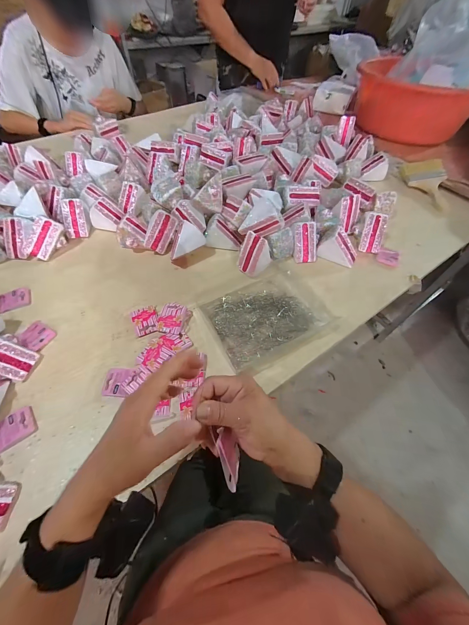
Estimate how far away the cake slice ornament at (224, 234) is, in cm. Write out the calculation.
Opposite edges: (205, 237), (243, 237)
Real size ≈ 8.8 cm
Size in the image = 243 - 205 = 38 px
Focal length ≈ 240 px
Depth = focal length * real size / size in the image = 240 * 8.8 / 38 = 55.6 cm
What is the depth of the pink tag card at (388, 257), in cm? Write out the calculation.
Opposite edges: (376, 255), (398, 261)
Real size ≈ 5.6 cm
Size in the image = sqrt((398 - 376)^2 + (261 - 255)^2) = 23 px
Depth = focal length * real size / size in the image = 240 * 5.6 / 23 = 58.4 cm
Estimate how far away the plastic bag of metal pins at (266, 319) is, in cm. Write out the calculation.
Opposite edges: (221, 346), (314, 293)
Real size ≈ 21.3 cm
Size in the image = sqrt((314 - 221)^2 + (346 - 293)^2) = 107 px
Depth = focal length * real size / size in the image = 240 * 21.3 / 107 = 47.8 cm
